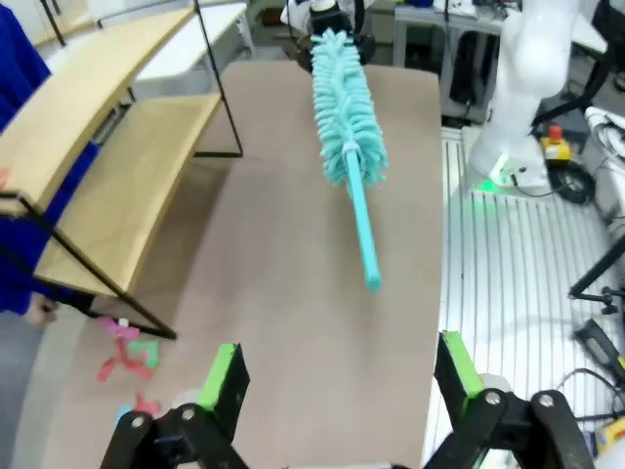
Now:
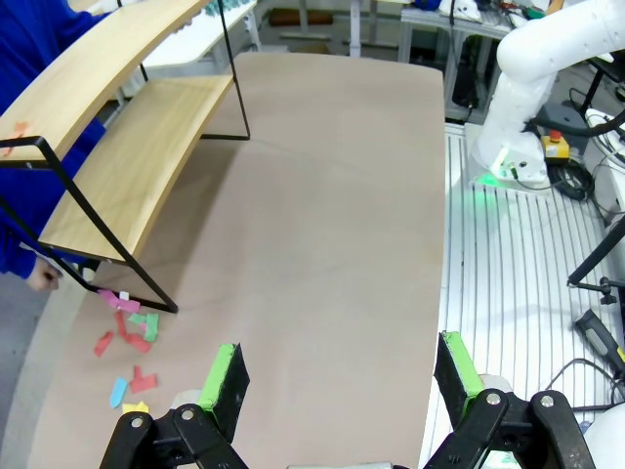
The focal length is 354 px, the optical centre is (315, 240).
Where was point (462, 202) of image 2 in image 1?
[461, 211]
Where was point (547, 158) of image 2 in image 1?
[547, 161]
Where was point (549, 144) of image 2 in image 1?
[549, 145]
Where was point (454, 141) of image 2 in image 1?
[452, 146]
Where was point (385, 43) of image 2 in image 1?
[379, 39]
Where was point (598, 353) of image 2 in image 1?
[599, 362]
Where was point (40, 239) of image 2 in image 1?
[36, 273]
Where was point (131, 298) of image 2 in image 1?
[130, 325]
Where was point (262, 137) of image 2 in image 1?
[255, 153]
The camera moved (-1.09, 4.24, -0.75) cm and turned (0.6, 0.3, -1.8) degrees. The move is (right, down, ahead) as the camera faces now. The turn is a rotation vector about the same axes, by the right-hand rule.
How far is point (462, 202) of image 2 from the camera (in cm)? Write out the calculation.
Match in image 1: (461, 211)
Lens distortion: too large to triangulate
Depth by eye ≈ 80.8 cm
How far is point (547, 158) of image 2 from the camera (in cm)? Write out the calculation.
Match in image 1: (547, 161)
Lens distortion: too large to triangulate
Depth by eye ≈ 83.6 cm
